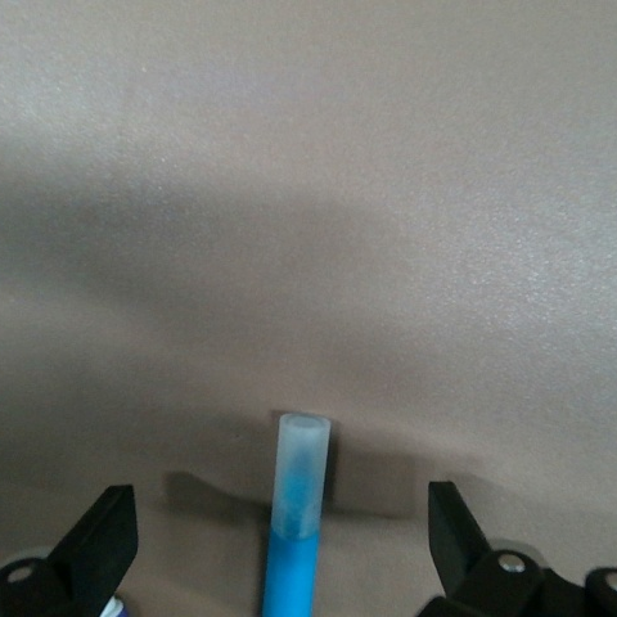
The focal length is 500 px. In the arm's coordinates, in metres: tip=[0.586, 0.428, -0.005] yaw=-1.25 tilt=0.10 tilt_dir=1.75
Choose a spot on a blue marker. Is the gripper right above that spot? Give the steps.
Blue marker: pixel (302, 433)
Where the gripper would land: (282, 491)
Offset right in the picture ~ 0.008 m
Offset up in the picture ~ 0.025 m
Picture right, in the arm's axes = (cos(yaw), sin(yaw)) = (cos(-1.25), sin(-1.25)) = (0.315, -0.949)
Picture up, in the arm's axes = (-sin(yaw), cos(yaw)) = (0.949, 0.315)
Move = offset right * picture right + offset up * picture up = 0.008 * (0.315, -0.949) + 0.025 * (0.949, 0.315) = (0.026, 0.000) m
Target = tip + move = (0.586, 0.428) + (0.026, 0.000) = (0.612, 0.428) m
Length of the move = sqrt(0.026**2 + 0.000**2) = 0.026 m
Lined up (within 0.02 m)? 0.026 >= 0.02, so no
